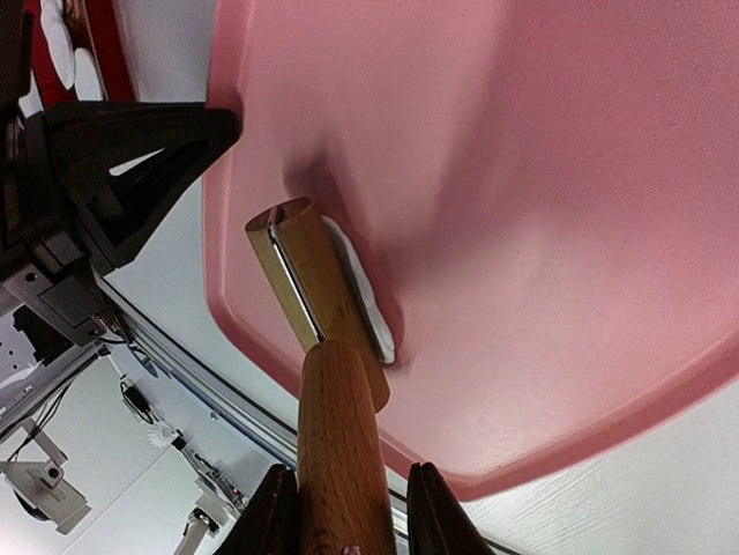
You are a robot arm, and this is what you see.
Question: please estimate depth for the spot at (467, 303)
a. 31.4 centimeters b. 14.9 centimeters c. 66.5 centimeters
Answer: b. 14.9 centimeters

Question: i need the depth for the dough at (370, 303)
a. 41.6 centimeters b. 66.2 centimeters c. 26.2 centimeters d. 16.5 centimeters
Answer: d. 16.5 centimeters

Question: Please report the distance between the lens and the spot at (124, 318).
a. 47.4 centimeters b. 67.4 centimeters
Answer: a. 47.4 centimeters

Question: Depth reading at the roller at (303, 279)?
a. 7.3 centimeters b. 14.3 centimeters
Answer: b. 14.3 centimeters

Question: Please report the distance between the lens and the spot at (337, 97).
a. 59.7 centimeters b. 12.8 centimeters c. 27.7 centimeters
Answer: b. 12.8 centimeters

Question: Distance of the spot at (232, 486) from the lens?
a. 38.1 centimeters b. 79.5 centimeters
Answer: b. 79.5 centimeters

